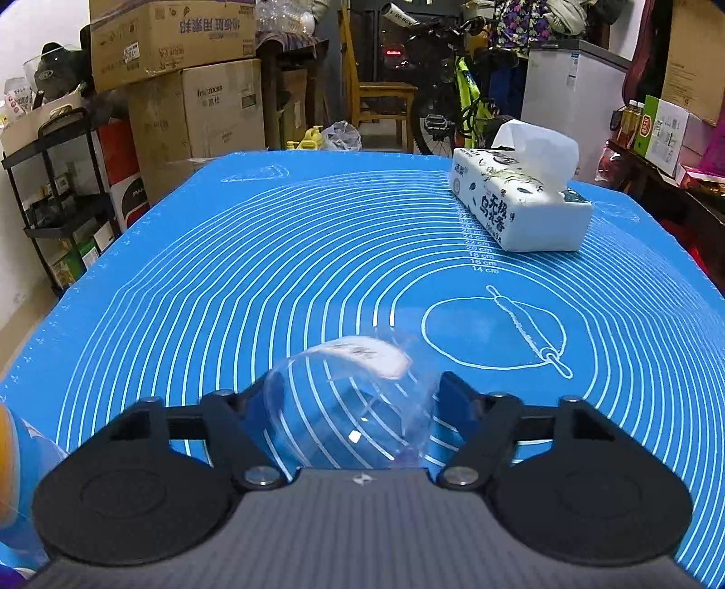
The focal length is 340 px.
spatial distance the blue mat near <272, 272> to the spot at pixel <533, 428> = 0.199 meters.
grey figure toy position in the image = Not in the image.
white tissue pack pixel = <521, 199>
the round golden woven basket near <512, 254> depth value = Not visible.
